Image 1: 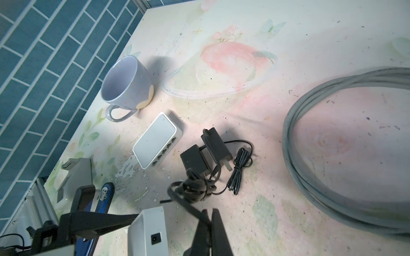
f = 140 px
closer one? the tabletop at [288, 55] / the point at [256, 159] The point at [256, 159]
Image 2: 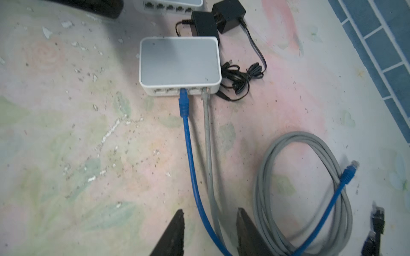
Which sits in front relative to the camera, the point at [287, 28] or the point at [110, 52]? The point at [110, 52]
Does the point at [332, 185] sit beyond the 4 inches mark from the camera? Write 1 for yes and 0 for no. 1
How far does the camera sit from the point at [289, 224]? 8.9 inches
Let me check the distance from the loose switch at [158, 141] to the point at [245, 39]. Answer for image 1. 11.0 inches
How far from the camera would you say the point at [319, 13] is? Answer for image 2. 14.0 inches
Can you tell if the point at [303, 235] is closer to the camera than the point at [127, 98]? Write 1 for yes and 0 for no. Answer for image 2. 0
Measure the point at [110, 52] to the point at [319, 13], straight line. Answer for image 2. 18.5 inches
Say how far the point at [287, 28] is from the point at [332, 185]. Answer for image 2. 12.2 inches
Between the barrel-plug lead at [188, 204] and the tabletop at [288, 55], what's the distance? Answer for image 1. 11.5 inches
